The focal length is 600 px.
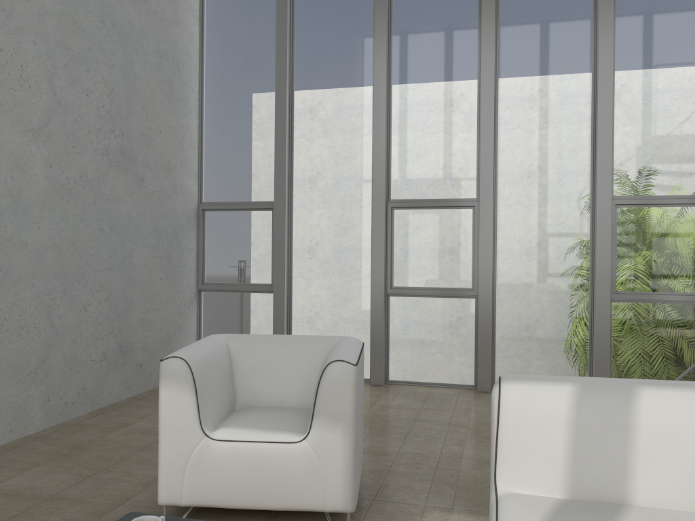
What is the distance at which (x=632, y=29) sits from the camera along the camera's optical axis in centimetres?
484

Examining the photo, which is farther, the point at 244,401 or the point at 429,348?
the point at 429,348

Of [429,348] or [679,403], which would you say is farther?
[429,348]

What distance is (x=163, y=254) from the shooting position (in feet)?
16.9

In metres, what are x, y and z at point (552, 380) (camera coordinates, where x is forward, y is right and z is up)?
(2.02, 0.69, -0.40)

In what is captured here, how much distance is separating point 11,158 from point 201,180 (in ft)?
7.57

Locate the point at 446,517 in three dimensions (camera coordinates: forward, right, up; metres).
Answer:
(2.57, 0.42, -1.10)

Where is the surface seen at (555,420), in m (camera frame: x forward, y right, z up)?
(1.92, 0.66, -0.51)

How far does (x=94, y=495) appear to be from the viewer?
9.12 feet

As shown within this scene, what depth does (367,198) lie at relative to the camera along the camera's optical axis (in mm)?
5378

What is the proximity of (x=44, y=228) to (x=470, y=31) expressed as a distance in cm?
370

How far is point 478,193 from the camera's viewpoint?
5.11 metres

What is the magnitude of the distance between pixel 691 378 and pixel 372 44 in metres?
3.84

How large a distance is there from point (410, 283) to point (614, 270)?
5.46 feet

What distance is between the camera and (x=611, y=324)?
4.89 metres

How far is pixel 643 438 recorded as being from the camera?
185 cm

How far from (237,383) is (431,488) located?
107 cm

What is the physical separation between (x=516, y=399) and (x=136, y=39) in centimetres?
418

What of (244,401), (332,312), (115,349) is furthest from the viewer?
(332,312)

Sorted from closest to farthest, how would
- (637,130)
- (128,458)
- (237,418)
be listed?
(237,418) < (128,458) < (637,130)

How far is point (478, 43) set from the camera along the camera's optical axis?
5136 millimetres

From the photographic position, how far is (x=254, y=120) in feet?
18.5

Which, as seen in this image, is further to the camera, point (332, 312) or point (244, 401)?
point (332, 312)
